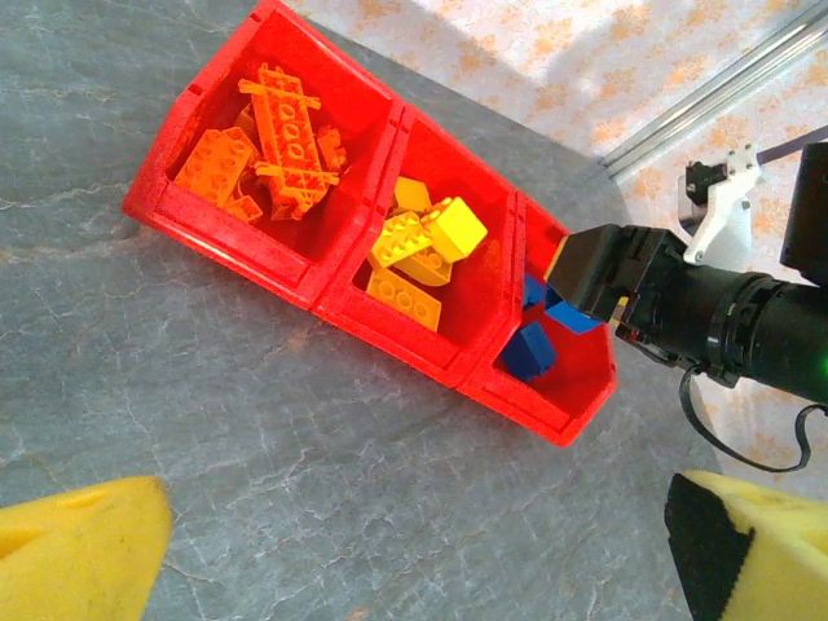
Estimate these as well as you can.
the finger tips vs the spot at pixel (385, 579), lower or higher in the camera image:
higher
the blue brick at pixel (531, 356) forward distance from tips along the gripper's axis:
30.3 cm
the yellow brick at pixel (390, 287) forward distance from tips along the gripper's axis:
27.5 cm
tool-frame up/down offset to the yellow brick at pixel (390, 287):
down 7.5 cm
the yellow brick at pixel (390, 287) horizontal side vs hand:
left
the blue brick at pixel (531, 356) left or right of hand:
right
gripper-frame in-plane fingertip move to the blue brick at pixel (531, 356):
right 9.8 cm and down 14.9 cm
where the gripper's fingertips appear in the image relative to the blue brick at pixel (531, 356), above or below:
below
